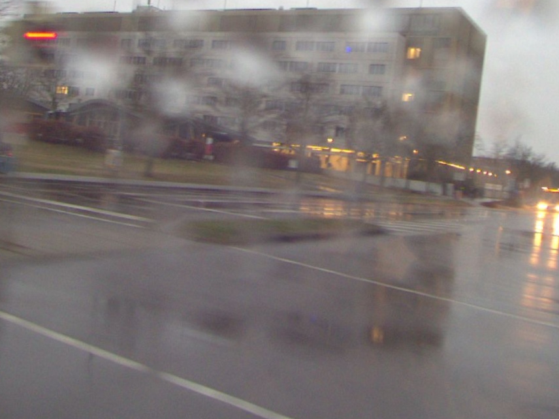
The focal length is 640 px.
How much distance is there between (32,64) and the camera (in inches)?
321

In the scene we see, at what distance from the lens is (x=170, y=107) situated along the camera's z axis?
110ft

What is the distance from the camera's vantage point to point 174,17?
32.3 m

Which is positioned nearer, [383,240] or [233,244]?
[233,244]

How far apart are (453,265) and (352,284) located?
482 cm

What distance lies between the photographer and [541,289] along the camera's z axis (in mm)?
12319

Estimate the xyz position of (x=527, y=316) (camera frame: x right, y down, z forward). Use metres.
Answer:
(3.47, 1.44, 9.26)

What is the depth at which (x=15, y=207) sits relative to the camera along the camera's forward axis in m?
8.39

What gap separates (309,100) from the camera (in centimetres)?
4728

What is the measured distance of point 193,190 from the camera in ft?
101

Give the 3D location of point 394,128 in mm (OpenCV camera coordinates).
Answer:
(11373, -7683, 63765)

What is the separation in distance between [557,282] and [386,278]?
17.0 feet

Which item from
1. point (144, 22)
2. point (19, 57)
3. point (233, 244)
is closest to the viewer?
point (19, 57)

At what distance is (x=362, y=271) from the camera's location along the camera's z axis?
36.6ft

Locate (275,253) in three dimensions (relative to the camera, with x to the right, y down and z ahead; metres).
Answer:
(-0.07, 0.75, 11.46)

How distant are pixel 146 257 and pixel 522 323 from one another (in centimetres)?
514

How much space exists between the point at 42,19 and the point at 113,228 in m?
4.43

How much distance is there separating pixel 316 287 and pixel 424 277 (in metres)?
3.33

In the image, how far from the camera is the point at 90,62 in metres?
8.58

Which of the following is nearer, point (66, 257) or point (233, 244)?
point (66, 257)

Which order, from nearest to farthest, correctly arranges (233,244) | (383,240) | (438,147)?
(233,244), (383,240), (438,147)

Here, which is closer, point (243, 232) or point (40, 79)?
point (40, 79)

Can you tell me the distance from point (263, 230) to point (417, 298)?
465cm
